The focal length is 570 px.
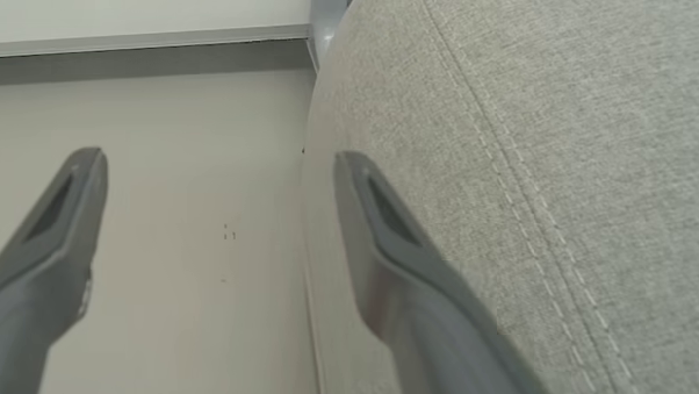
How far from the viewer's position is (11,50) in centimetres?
59.6

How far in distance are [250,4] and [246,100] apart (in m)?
0.12

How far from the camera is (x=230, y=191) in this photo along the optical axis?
0.59m

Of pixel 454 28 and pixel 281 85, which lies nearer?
pixel 454 28

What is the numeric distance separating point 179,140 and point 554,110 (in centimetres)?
48.6

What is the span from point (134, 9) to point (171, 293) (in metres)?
0.33

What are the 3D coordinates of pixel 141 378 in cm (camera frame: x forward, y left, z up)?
(45.7, 16.7, -14.9)

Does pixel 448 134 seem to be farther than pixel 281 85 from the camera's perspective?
No

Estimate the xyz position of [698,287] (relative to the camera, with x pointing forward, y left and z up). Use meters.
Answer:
(0.167, -0.084, -0.021)

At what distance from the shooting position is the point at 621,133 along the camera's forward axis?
0.20 meters

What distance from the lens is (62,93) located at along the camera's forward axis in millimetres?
647

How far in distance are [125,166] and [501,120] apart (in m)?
0.47

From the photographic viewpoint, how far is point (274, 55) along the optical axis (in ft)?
2.43

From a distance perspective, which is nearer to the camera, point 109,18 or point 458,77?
point 458,77

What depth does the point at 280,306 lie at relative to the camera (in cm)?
51.7

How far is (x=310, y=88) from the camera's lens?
2.307 ft

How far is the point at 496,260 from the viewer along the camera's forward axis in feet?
0.64

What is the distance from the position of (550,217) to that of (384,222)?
0.11 metres

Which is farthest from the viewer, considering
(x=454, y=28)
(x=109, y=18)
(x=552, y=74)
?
(x=109, y=18)

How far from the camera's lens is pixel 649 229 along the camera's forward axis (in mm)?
179

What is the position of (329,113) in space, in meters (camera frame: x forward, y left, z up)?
(0.324, 0.011, 0.046)

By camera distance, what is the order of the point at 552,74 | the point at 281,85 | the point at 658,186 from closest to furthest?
1. the point at 658,186
2. the point at 552,74
3. the point at 281,85

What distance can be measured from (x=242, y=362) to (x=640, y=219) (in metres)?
0.37
